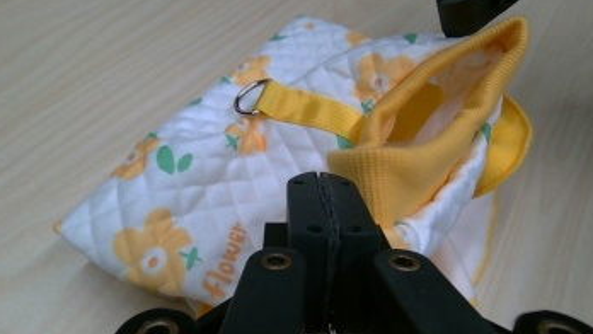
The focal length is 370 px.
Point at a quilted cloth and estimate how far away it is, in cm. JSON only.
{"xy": [167, 224], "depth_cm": 14.2}
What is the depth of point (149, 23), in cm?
25.4
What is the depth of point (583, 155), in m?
0.25
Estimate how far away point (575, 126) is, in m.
0.27
